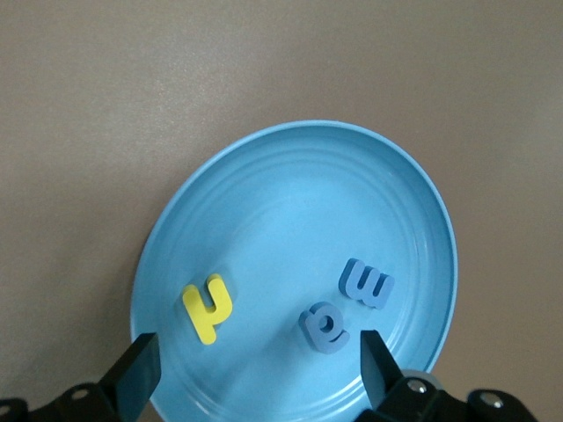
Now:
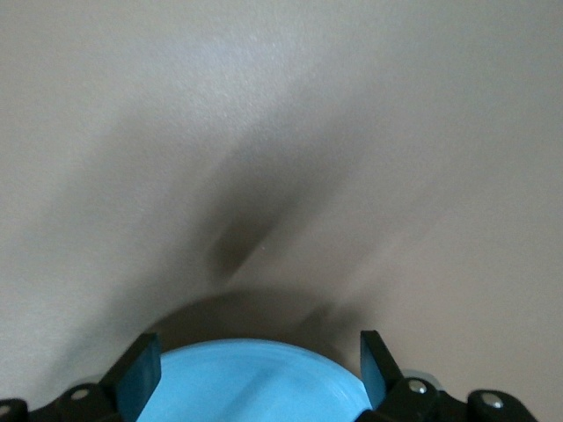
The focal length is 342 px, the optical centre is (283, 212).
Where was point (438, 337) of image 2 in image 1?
[464, 158]
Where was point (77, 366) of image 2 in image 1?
[164, 176]
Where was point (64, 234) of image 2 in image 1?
[153, 32]
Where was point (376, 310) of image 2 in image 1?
[418, 130]
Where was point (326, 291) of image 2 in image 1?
[380, 108]
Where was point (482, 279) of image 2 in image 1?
[489, 107]
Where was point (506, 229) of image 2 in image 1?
[501, 65]
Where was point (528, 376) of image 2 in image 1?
[527, 197]
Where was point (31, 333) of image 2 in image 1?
[117, 138]
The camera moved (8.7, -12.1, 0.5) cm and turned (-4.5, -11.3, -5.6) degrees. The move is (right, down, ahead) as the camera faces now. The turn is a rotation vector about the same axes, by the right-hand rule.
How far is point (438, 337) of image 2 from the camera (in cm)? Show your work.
Same point in image 1: (464, 158)
Lens distortion: small
With the camera's turn undone = (464, 158) rotated by (4.5, 11.3, 5.6) degrees = (572, 145)
Parallax in y = 145 - 337 = -192 px
Pixels from centre = 145 - 212 = -67 px
Depth = (focal length * move down - pixels from centre * move ahead) / parallax = (342 * (-12.1) - (-67) * 0.5) / (-192) = (-4138.2 - (-33.5)) / (-192) = -4104.7 / (-192) = 21.4 cm
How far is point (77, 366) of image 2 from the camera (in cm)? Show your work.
Same point in image 1: (164, 176)
Lens distortion: small
With the camera's turn undone = (164, 176) rotated by (4.5, 11.3, 5.6) degrees = (240, 143)
Parallax in y = 143 - 366 = -223 px
Pixels from centre = 143 - 212 = -69 px
Depth = (focal length * move down - pixels from centre * move ahead) / parallax = (342 * (-12.1) - (-69) * 0.5) / (-223) = (-4138.2 - (-34.5)) / (-223) = -4103.7 / (-223) = 18.4 cm
